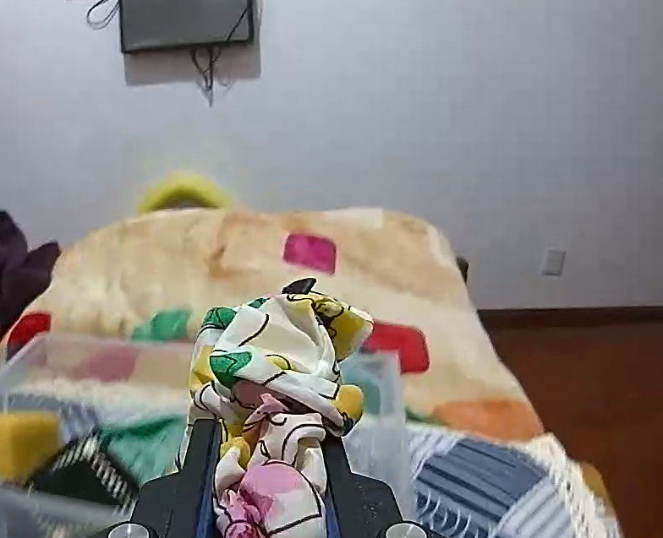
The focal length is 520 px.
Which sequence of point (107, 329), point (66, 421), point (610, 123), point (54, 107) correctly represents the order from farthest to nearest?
point (610, 123), point (54, 107), point (107, 329), point (66, 421)

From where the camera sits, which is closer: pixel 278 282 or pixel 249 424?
pixel 249 424

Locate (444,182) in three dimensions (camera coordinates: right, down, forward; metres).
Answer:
(0.366, -0.281, 1.650)

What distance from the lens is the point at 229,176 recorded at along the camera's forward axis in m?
1.586

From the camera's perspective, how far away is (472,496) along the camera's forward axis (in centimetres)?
29.4

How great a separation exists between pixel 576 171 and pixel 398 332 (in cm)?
134.4

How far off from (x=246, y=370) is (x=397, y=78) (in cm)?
154.7

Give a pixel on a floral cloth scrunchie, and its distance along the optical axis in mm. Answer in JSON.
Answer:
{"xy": [275, 394], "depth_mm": 111}

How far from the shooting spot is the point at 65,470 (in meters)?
0.251

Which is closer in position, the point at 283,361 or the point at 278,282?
the point at 283,361

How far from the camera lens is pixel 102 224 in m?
1.600

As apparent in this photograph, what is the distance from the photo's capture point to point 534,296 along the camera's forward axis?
1.832 m

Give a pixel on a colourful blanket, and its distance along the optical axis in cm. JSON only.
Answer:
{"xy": [275, 259], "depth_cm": 80.4}

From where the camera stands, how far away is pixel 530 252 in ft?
5.795

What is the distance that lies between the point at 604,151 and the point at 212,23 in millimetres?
1355

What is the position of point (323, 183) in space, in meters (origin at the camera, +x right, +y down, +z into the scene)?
(-0.022, -0.266, 1.623)

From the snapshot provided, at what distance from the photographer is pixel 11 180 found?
1504mm

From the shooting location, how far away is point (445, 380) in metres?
0.572

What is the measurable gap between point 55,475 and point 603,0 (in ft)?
6.392
